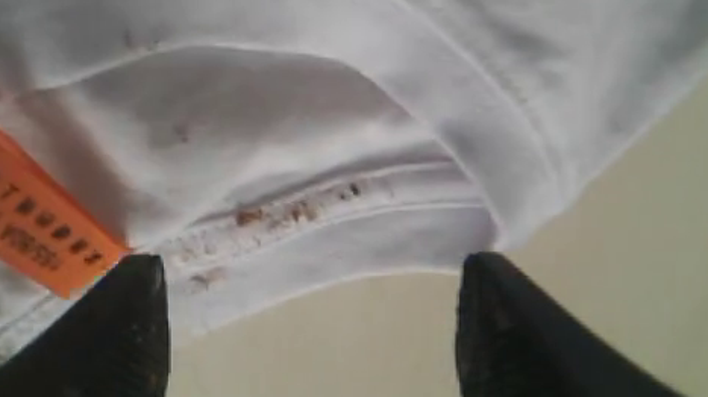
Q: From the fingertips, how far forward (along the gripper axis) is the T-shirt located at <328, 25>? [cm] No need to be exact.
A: Still 3 centimetres.
